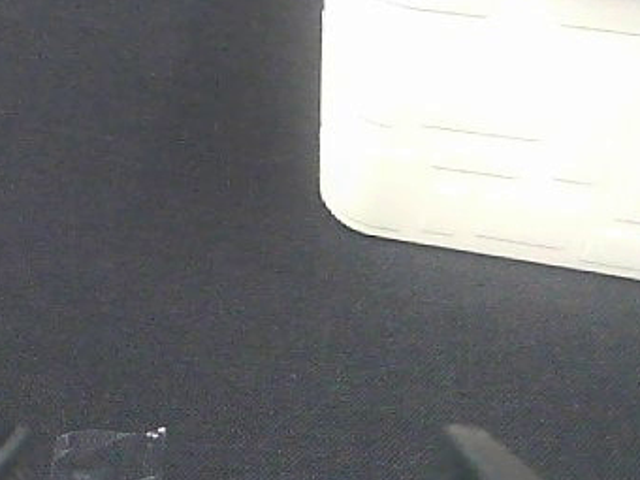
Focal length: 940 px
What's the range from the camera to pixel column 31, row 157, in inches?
Looks like 18.6 in.

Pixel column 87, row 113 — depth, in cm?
Around 49.6 cm.

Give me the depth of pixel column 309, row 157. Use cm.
That's 49.2 cm.

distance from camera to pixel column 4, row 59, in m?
Pixel column 4, row 59 sits about 0.517 m away.

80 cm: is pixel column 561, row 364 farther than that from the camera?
no

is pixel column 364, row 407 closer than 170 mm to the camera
no

